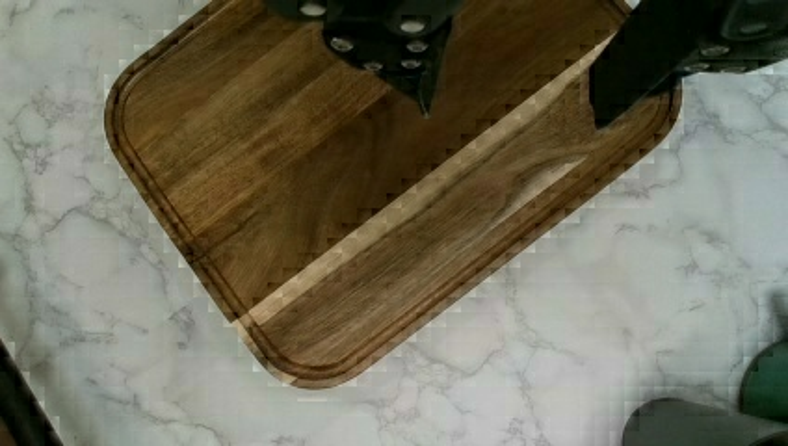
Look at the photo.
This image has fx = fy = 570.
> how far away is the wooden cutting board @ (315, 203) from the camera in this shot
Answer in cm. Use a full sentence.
The wooden cutting board @ (315, 203) appears at a camera distance of 44.7cm.
